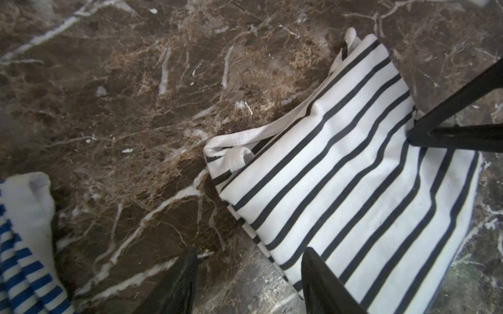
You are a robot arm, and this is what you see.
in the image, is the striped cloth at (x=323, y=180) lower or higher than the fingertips Higher.
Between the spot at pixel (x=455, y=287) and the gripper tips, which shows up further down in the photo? The spot at pixel (x=455, y=287).
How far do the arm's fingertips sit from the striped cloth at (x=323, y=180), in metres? 0.082 metres.
